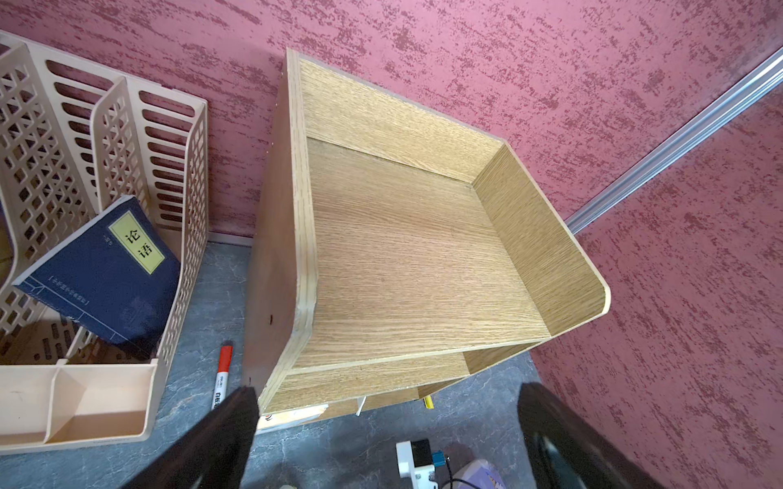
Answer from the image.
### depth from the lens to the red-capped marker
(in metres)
0.44

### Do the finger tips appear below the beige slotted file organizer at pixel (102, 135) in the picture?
yes

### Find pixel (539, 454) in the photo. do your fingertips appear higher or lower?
higher

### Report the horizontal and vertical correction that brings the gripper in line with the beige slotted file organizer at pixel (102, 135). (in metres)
left: 0.31 / up: 0.05

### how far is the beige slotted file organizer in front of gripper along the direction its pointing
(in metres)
0.26

